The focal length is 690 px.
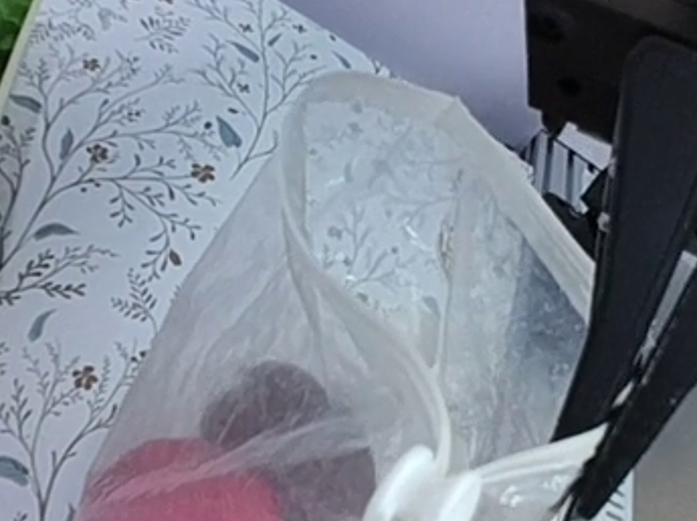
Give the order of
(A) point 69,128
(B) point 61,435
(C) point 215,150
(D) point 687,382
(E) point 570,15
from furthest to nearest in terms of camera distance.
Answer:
(C) point 215,150, (A) point 69,128, (B) point 61,435, (E) point 570,15, (D) point 687,382

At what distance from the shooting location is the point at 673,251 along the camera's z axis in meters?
0.10

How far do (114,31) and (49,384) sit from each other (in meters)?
0.31

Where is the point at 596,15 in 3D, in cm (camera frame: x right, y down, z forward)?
(4.5, -4.5, 11.4)

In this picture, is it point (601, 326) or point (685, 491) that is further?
point (685, 491)

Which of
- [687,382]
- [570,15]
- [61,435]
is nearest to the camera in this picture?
[687,382]

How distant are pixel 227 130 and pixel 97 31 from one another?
0.14 meters

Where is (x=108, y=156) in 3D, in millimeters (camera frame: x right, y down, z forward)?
(-163, -69, 444)

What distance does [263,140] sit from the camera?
0.52 meters

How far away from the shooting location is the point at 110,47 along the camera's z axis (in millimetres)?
505

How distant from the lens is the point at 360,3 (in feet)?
2.26

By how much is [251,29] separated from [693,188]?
0.56 m

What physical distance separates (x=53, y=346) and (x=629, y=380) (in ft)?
1.06

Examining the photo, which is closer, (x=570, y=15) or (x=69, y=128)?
(x=570, y=15)

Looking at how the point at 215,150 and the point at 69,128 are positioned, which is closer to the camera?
the point at 69,128

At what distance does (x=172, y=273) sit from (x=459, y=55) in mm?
419

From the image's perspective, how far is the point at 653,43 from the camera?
0.348 feet

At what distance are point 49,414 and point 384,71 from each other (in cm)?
46.6

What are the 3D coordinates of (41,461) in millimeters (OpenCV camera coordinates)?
(-154, 99, 312)

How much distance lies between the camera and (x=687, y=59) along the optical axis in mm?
103

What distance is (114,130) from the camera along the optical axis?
459 mm

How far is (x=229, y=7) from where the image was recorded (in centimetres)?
60.9

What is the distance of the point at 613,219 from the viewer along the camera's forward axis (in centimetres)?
10.6
